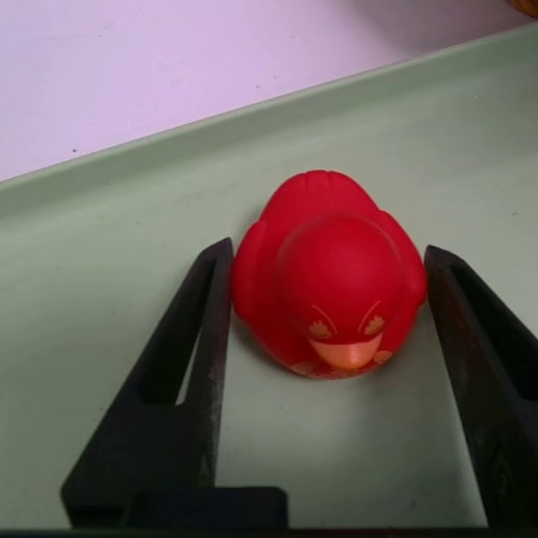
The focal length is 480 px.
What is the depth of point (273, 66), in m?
0.18
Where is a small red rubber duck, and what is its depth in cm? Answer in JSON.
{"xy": [328, 264], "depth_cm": 10.1}
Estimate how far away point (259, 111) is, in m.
0.15
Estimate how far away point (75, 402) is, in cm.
12.3
